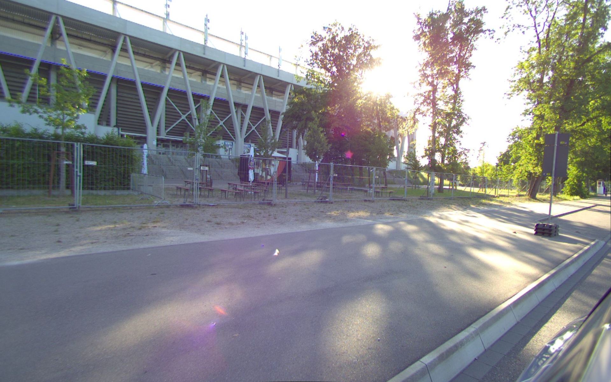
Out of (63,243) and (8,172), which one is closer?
(63,243)

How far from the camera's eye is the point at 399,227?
9265 mm

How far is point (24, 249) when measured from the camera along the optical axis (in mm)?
5059

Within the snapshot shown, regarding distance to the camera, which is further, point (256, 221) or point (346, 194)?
point (346, 194)

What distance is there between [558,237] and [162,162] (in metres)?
46.3

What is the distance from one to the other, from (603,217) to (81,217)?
22.6 meters

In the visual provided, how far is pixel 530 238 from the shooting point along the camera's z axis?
8.26 m

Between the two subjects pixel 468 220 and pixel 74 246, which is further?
pixel 468 220

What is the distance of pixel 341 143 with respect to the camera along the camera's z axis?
1404 inches

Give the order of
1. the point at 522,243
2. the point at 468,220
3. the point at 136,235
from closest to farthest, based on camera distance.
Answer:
the point at 136,235, the point at 522,243, the point at 468,220

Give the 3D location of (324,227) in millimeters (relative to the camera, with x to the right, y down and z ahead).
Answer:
(616, 1043, 8519)

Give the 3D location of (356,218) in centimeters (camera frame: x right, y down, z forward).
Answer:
(184, 101, 1066)

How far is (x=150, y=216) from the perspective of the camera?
8.99 metres

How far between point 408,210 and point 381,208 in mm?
1227

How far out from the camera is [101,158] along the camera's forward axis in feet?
58.0

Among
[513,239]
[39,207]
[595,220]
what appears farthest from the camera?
[595,220]

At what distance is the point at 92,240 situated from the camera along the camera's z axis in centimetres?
579

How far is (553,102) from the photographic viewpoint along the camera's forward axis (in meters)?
32.6

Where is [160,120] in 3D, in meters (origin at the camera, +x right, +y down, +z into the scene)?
(-25.97, -11.97, 58.36)

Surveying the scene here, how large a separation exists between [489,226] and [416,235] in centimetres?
392

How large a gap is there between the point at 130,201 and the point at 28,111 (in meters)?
6.95

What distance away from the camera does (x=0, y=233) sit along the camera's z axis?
5972 millimetres

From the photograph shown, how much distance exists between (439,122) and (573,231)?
2161 cm
